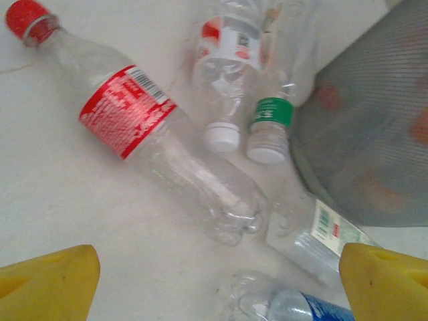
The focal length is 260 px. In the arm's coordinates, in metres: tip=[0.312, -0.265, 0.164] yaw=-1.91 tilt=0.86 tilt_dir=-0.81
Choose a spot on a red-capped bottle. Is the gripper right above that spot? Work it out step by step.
Red-capped bottle: at (154, 128)
Spot straight below the gripper: (137, 249)
Error right in the image ≈ -0.005 m, ignoring height (the point only appears right of the landing spot because of the viewpoint)
Error up in the image ≈ 0.083 m
Image right, in the arm's axes = (cos(yaw), sin(yaw)) = (cos(-1.91), sin(-1.91)) = (-0.333, -0.943)
Image up, in the arm's axes = (-sin(yaw), cos(yaw)) = (0.943, -0.333)
Move = error right * image right + error up * image up = -0.005 * (-0.333, -0.943) + 0.083 * (0.943, -0.333) = (0.080, -0.023) m
Target = tip + move = (0.312, -0.265) + (0.080, -0.023) = (0.392, -0.288) m
Length of the move = sqrt(0.080^2 + (-0.023)^2) = 0.083 m
Lined up (within 0.02 m)? 0.083 >= 0.02, so no
